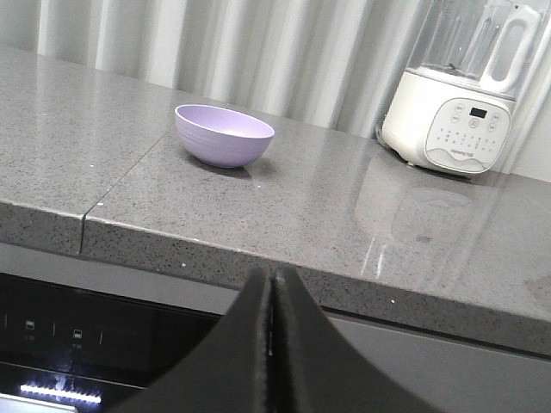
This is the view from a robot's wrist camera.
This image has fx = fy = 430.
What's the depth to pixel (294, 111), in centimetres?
Somewhere near 103.3 cm.
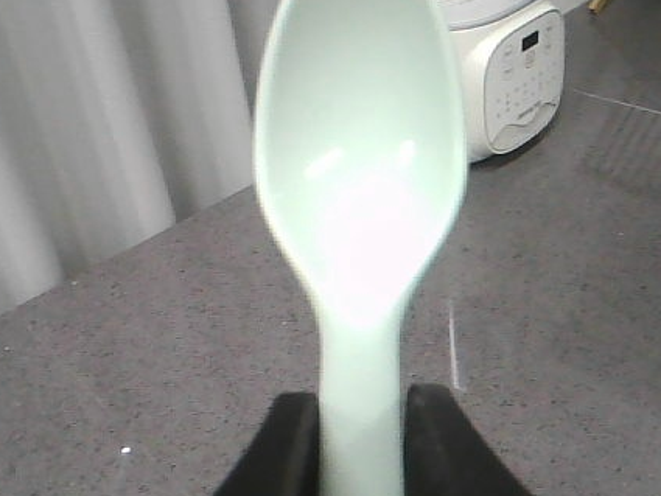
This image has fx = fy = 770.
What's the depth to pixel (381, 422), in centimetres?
Somewhere near 11.1 cm.
